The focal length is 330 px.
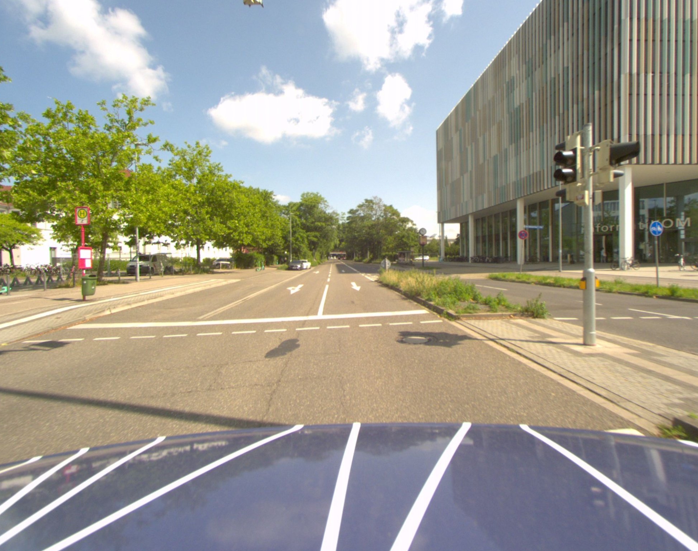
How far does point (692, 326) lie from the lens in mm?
7448

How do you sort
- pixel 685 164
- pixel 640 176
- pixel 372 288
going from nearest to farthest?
pixel 372 288, pixel 685 164, pixel 640 176

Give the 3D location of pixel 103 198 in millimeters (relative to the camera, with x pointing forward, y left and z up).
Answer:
(16546, 12296, 3883)

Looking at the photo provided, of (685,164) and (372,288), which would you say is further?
(685,164)

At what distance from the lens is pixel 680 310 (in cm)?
965

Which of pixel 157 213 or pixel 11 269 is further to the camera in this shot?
pixel 11 269

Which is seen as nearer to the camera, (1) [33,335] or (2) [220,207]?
(1) [33,335]

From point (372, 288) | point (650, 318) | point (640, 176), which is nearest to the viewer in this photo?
point (650, 318)

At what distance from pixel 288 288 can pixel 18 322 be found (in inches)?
437

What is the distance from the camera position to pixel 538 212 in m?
41.3

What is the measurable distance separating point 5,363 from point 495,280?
73.2 feet

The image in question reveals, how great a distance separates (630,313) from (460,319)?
5.63m

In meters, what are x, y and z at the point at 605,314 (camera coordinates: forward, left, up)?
(8.81, -7.06, -1.07)

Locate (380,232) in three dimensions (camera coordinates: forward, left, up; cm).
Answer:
(7653, -749, 1036)

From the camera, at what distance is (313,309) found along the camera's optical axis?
10.8m

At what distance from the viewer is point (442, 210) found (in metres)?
65.5

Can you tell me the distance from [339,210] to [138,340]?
65.2 metres

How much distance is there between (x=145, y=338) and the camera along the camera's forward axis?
25.3 ft

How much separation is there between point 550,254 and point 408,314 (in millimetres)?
38050

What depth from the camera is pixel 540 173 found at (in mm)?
33815

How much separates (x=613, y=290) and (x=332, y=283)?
14250 mm

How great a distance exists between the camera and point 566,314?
29.5 feet

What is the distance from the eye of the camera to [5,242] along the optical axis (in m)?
30.0
